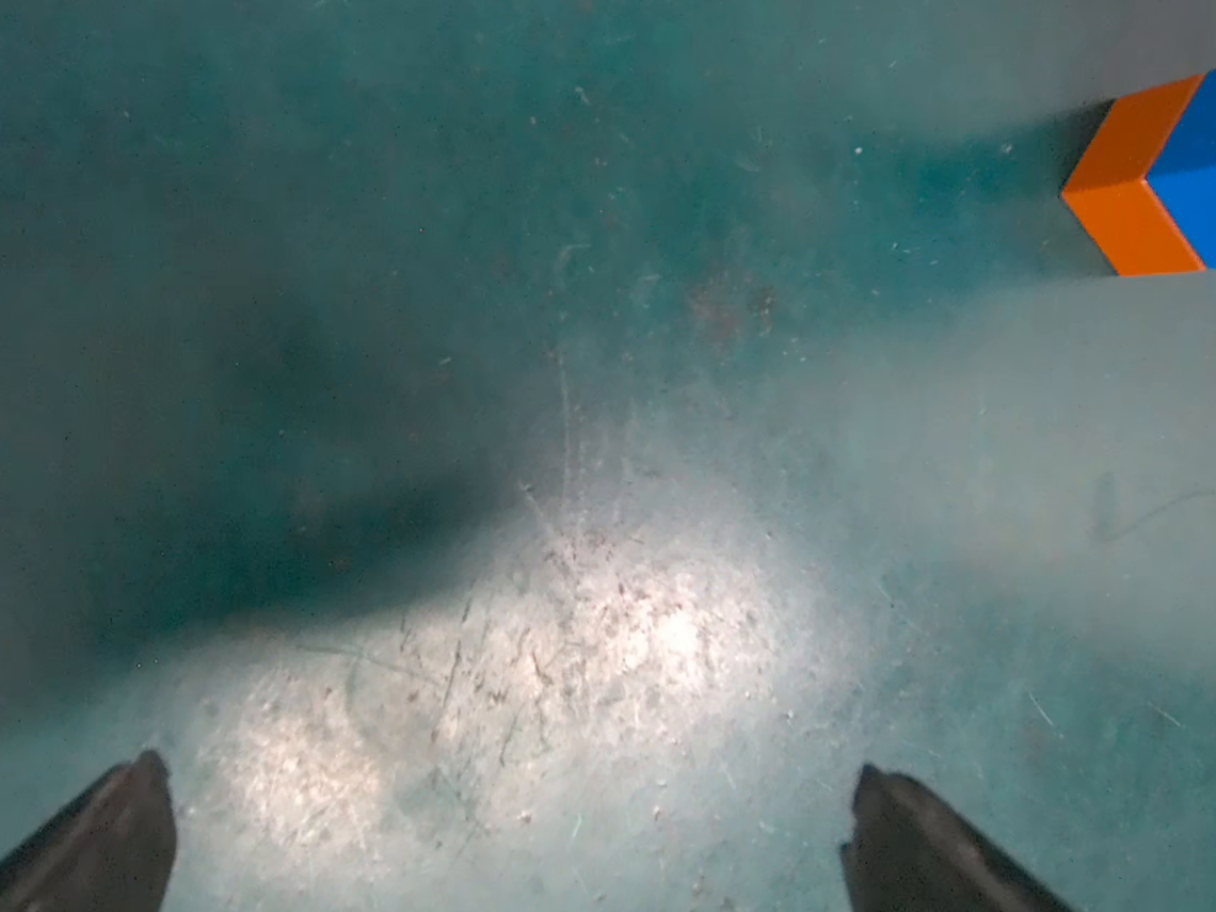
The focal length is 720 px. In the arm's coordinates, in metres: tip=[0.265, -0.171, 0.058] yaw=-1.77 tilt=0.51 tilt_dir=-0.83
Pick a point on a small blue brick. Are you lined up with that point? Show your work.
Small blue brick: at (1209, 184)
Spot straight below the gripper: (438, 673)
Gap right in the image ≈ 0.158 m
Gap up in the image ≈ 0.091 m
Image right, in the arm's axes = (cos(yaw), sin(yaw)) = (cos(-1.77), sin(-1.77)) = (-0.198, -0.980)
Image up, in the arm's axes = (-sin(yaw), cos(yaw)) = (0.980, -0.198)
Move = gap right * image right + gap up * image up = 0.158 * (-0.198, -0.980) + 0.091 * (0.980, -0.198) = (0.058, -0.173) m
Goal = tip + move = (0.265, -0.171) + (0.058, -0.173) = (0.323, -0.344) m
Distance to move = sqrt(0.058^2 + (-0.173)^2) = 0.182 m
Lined up (within 0.02 m)? 0.182 >= 0.02, so no
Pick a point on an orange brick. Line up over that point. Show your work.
Orange brick: at (1109, 197)
Spot straight below the gripper: (438, 673)
Gap right in the image ≈ 0.160 m
Gap up in the image ≈ 0.092 m
Image right, in the arm's axes = (cos(yaw), sin(yaw)) = (cos(-1.77), sin(-1.77)) = (-0.198, -0.980)
Image up, in the arm's axes = (-sin(yaw), cos(yaw)) = (0.980, -0.198)
Move = gap right * image right + gap up * image up = 0.160 * (-0.198, -0.980) + 0.092 * (0.980, -0.198) = (0.058, -0.175) m
Goal = tip + move = (0.265, -0.171) + (0.058, -0.175) = (0.323, -0.346) m
Distance to move = sqrt(0.058^2 + (-0.175)^2) = 0.184 m
Lined up already (within 0.02 m)? 0.184 >= 0.02, so no
